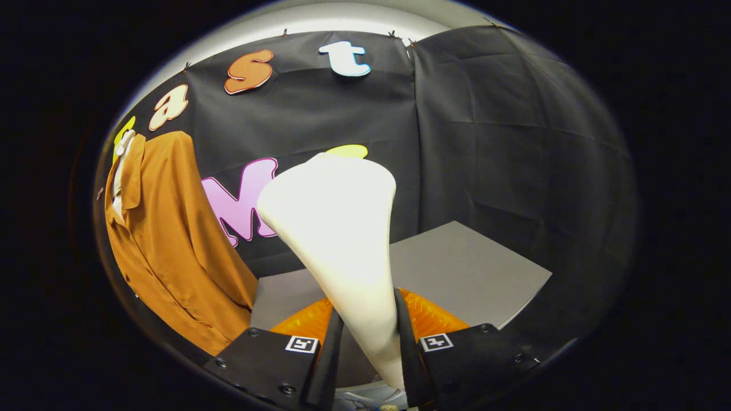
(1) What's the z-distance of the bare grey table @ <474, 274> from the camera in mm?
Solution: About 284 millimeters
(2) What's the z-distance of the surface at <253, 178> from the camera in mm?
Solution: About 548 millimeters
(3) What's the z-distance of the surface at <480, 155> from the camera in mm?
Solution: About 653 millimeters
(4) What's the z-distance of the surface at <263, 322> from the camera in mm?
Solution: About 237 millimeters
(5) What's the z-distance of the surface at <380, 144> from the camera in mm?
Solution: About 752 millimeters
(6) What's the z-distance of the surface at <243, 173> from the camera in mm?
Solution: About 524 millimeters
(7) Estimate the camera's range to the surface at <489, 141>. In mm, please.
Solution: About 595 millimeters
